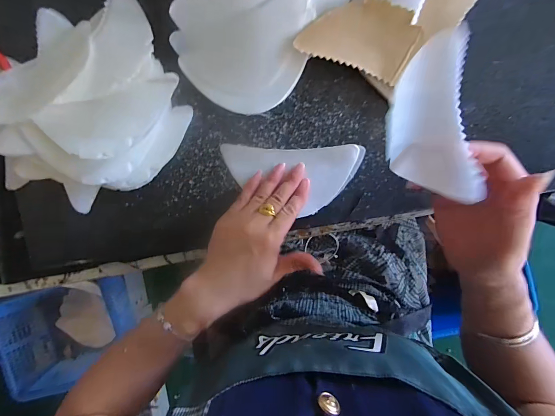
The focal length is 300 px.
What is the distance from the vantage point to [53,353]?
103.0 cm

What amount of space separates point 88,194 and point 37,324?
37.72 inches

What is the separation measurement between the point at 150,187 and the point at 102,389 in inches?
8.20

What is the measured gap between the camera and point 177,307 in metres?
0.30

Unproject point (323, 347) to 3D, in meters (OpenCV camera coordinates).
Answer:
(0.036, 0.111, 0.239)

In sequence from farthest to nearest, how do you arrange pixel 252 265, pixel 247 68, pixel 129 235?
1. pixel 129 235
2. pixel 247 68
3. pixel 252 265

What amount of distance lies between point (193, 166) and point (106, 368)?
0.23 meters

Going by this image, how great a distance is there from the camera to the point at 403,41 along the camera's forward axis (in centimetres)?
30.2

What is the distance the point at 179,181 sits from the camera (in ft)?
1.14

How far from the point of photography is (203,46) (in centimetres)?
32.4

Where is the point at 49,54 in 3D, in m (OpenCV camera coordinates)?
(-0.257, -0.173, 0.337)

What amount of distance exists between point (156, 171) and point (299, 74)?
190 mm

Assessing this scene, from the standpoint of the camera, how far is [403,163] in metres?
0.23

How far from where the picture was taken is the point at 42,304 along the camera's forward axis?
1002 mm

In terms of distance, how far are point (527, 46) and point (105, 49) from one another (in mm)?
441

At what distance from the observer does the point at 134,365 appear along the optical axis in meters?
0.30

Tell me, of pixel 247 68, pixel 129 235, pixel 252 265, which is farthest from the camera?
pixel 129 235

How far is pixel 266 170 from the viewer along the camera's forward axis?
33.1 centimetres

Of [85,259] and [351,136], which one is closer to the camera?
[351,136]

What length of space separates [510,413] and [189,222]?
32.2 cm

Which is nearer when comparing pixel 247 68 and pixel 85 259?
pixel 247 68

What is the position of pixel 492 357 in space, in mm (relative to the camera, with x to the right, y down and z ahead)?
(213, 148, 297)

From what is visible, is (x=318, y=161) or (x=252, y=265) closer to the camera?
(x=252, y=265)
